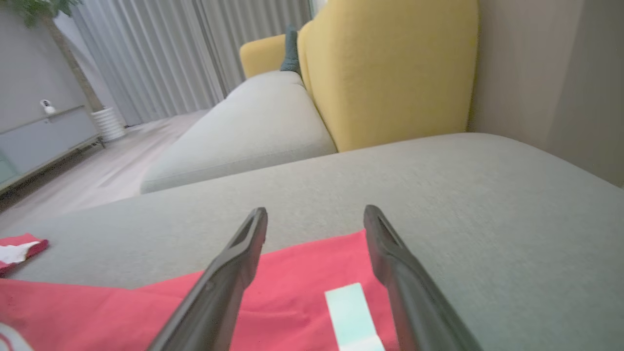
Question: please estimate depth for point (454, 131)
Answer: 57.2 cm

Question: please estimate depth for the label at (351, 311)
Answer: 15.8 cm

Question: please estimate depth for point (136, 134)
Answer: 299.4 cm

